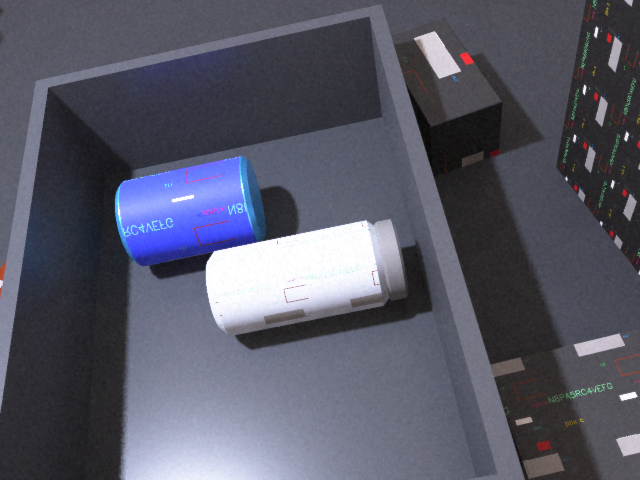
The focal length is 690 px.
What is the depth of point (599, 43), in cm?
46.3
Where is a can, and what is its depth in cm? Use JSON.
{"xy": [190, 211], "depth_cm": 54.7}
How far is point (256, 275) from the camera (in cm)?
50.3
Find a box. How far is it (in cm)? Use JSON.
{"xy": [448, 97], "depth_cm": 57.6}
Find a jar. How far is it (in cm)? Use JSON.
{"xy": [306, 276], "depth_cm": 50.0}
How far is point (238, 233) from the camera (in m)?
0.556
